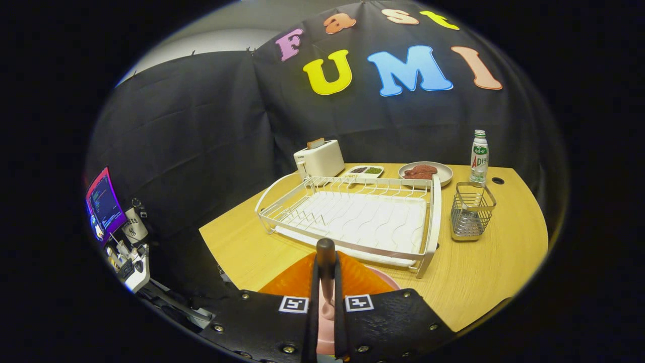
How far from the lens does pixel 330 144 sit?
69.3cm

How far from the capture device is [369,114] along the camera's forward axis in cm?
72.4

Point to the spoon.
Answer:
(326,297)

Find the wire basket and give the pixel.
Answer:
(471, 210)

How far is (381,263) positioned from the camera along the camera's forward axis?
9.58 inches

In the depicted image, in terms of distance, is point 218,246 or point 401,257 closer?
point 401,257

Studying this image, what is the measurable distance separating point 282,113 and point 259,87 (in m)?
0.382

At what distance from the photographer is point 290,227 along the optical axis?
33.8cm

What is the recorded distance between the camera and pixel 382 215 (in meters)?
0.372

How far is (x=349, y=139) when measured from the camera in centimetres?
84.3

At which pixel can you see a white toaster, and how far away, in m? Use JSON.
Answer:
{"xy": [319, 157], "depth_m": 0.636}

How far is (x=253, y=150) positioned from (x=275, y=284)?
1.138 m

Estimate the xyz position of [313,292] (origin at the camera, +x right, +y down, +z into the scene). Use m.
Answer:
(-0.008, 0.071, 0.080)

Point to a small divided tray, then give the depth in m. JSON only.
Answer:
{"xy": [367, 171], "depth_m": 0.689}

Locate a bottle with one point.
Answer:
[479,156]

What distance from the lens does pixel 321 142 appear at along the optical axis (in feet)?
2.343

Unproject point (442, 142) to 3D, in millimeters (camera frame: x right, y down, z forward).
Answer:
(515, -233, 576)

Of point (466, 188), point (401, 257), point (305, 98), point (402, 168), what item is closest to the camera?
point (401, 257)

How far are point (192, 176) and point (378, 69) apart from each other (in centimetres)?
121.9

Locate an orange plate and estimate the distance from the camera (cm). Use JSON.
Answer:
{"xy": [295, 282], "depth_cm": 9.0}

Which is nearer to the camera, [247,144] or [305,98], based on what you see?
[305,98]

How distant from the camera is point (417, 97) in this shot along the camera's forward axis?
1.789ft

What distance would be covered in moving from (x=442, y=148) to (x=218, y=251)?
3.087ft
